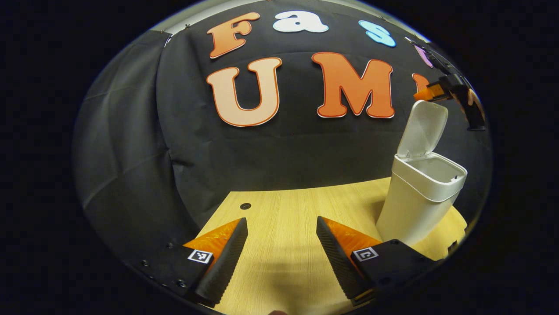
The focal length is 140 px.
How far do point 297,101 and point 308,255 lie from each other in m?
0.63

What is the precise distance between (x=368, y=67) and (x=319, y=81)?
26.2cm

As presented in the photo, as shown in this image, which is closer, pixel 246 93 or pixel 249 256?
pixel 249 256

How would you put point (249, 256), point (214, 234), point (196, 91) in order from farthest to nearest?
1. point (196, 91)
2. point (249, 256)
3. point (214, 234)

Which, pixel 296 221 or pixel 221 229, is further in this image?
pixel 296 221

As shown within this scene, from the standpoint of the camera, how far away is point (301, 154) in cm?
62.0

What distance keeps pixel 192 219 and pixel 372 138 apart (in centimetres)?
102.4

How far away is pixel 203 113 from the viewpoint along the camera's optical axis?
22.51 inches

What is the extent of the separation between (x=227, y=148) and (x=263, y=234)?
17.99 inches

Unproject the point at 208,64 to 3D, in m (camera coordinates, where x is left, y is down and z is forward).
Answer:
(0.327, -0.490, 0.454)

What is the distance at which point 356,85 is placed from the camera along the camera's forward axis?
44.8 cm

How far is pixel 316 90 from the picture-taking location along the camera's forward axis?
489 mm

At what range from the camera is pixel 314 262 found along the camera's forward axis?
0.996 feet

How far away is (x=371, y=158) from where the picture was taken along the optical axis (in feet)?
1.95

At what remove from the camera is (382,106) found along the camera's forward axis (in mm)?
471

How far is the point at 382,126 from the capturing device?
1.703ft

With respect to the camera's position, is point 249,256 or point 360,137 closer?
point 249,256

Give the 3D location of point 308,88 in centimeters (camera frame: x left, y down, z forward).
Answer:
(-11.6, -31.2, 48.8)

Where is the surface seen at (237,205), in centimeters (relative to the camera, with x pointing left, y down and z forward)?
(21.4, 27.6, 65.2)

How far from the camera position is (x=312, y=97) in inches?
19.96

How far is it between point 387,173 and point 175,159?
3.705ft

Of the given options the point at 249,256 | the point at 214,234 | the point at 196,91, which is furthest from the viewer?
the point at 196,91

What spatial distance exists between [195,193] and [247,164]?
32.9cm
